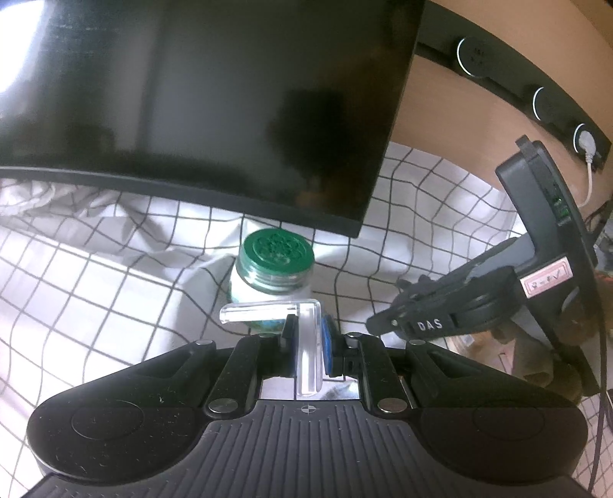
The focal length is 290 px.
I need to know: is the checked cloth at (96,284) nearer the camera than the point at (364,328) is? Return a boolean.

true

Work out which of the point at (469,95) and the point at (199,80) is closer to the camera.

the point at (199,80)

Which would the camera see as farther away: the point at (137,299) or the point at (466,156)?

the point at (466,156)

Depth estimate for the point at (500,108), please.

0.307 m

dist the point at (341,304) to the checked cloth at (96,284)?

0.248 m

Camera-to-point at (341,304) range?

0.311 m

